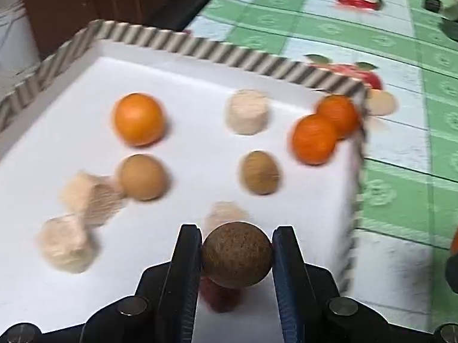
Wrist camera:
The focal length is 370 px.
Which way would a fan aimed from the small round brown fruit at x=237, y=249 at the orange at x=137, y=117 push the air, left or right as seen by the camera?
Left.
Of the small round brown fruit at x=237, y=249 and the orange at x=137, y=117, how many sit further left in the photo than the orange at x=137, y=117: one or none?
None.
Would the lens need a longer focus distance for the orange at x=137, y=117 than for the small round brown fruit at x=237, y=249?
Yes.
